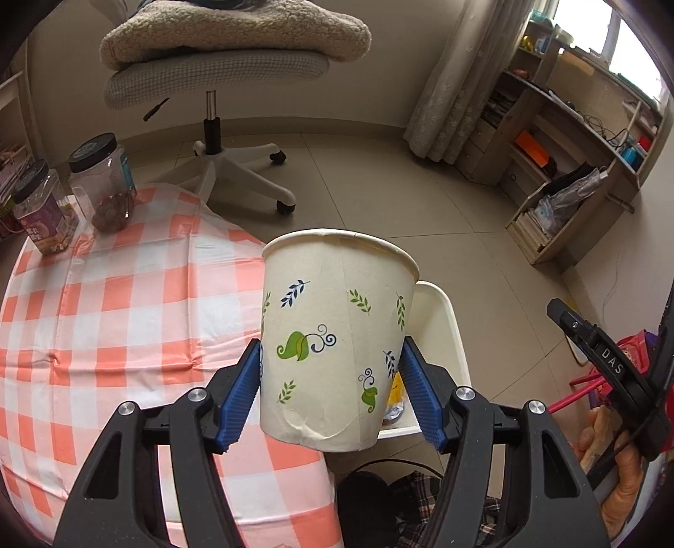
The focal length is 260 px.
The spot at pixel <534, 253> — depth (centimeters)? roughly 96.9 centimeters
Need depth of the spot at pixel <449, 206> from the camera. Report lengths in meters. roughly 1.075 meters
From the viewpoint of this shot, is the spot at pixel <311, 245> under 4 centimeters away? nope
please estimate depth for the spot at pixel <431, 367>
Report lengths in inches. roughly 3.6 inches
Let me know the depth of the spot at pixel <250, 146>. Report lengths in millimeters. roughly 1049 millimeters
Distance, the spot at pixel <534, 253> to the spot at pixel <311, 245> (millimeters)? roughly 1321 millimeters
